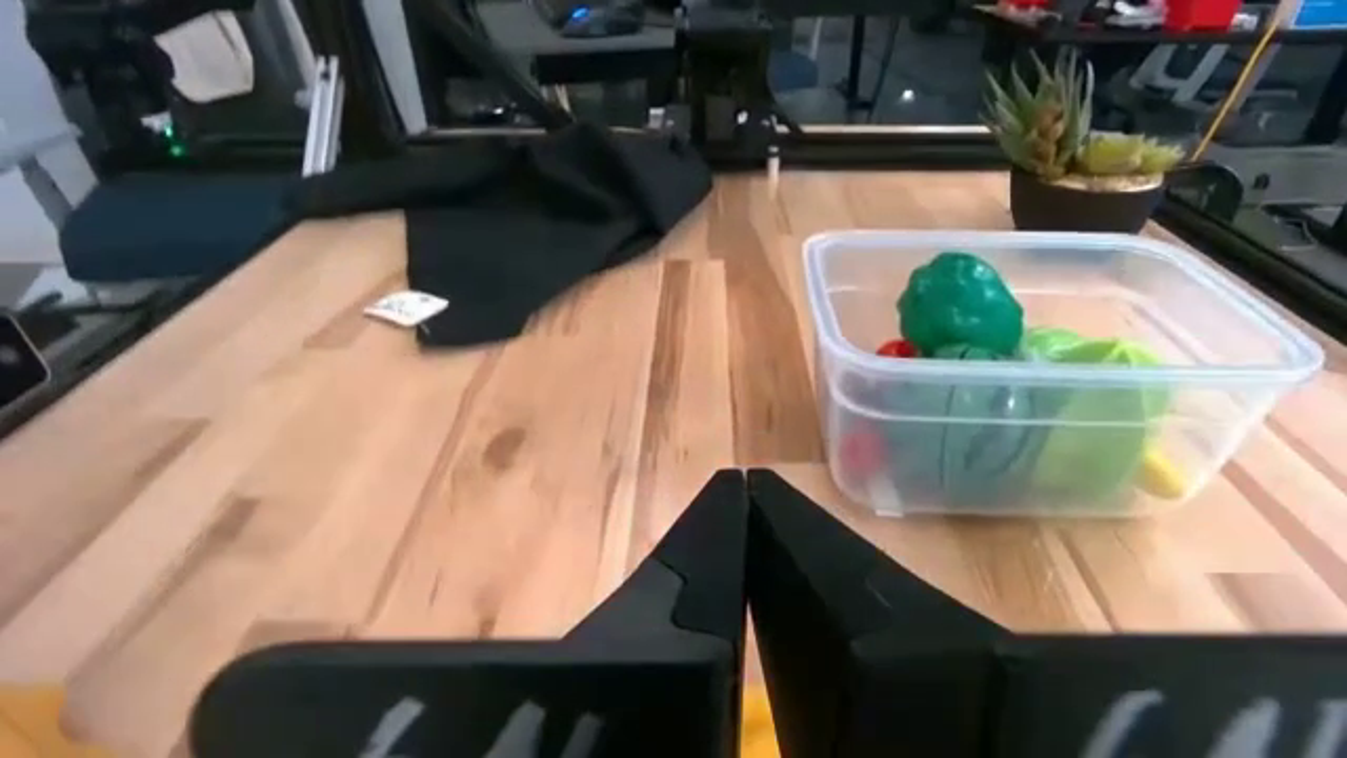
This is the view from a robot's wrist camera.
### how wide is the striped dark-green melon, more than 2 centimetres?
yes

